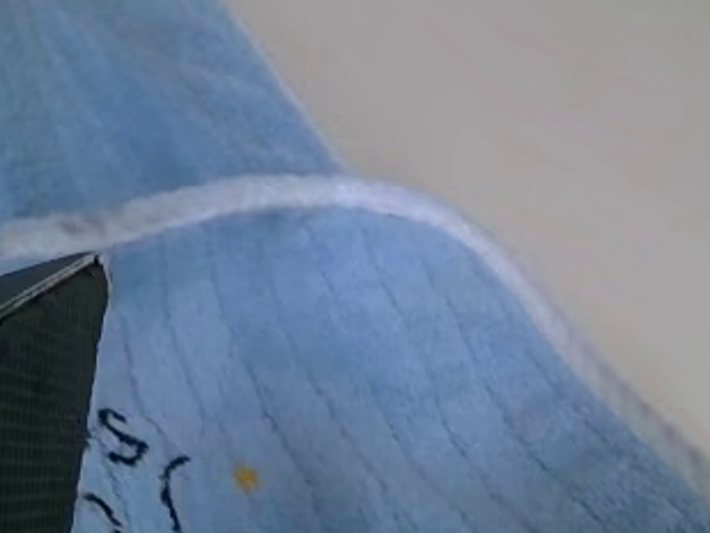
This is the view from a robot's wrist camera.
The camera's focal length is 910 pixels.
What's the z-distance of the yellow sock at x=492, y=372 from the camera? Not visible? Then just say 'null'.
null

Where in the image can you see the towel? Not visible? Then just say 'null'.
x=375, y=430

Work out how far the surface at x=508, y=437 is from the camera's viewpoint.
About 20.4 centimeters.

